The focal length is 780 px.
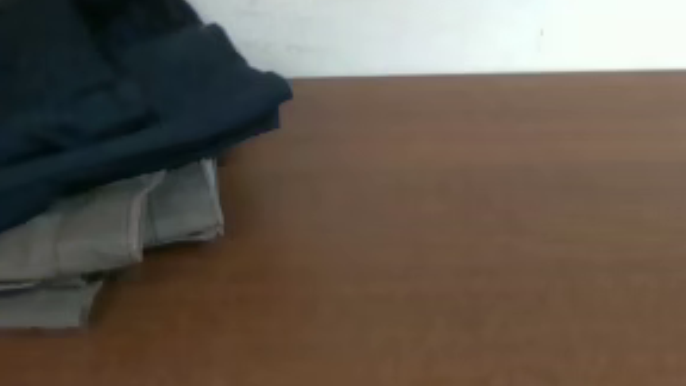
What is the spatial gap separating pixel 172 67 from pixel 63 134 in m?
0.09

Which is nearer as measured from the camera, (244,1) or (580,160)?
(580,160)

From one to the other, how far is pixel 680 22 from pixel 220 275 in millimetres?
418

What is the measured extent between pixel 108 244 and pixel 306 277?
9.9cm

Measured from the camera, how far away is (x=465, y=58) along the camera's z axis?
0.62 metres

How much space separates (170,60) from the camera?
0.51 metres

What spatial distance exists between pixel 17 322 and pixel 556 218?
288mm

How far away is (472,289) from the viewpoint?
0.39m

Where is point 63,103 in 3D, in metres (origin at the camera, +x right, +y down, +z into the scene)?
(-0.163, -0.053, 0.461)

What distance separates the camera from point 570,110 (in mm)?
555

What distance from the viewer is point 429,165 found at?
497mm

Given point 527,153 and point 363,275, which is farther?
point 527,153

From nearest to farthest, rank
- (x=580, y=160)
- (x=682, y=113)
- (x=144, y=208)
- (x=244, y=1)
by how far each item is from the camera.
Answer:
(x=144, y=208), (x=580, y=160), (x=682, y=113), (x=244, y=1)

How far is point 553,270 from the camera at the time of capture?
0.40 metres

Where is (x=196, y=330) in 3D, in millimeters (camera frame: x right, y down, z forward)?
(-69, 65, 374)

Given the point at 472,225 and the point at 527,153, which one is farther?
the point at 527,153

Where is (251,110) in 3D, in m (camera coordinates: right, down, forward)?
(-0.051, -0.047, 0.440)

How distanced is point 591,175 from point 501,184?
2.35 inches

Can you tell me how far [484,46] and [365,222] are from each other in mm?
235

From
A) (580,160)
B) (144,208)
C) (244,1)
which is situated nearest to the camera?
(144,208)

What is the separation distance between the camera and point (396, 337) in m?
0.36

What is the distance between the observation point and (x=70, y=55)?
500 millimetres

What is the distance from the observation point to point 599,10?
59.2 cm
